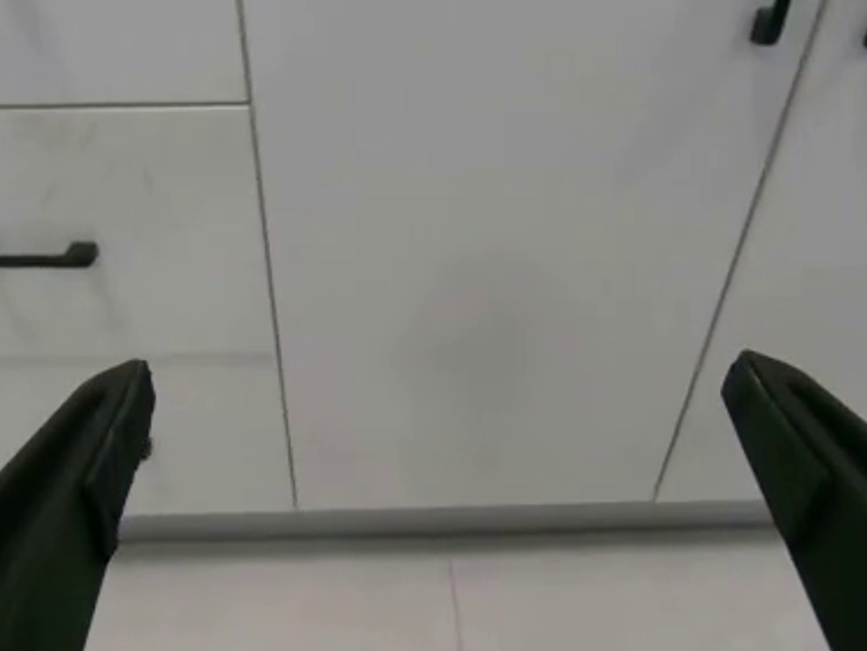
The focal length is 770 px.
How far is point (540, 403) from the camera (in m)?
0.72
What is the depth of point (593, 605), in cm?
83.9
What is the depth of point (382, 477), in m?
0.78
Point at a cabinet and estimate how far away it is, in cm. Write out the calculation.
Pixel: (510, 233)
Opposite edges: (273, 254), (731, 254)
Size in the image = 731 − 273 = 458 px
Actual size ≈ 37.3 cm
Distance = focal length × actual size ÷ size in the image = 770 × 37.3 ÷ 458 = 62.7 cm
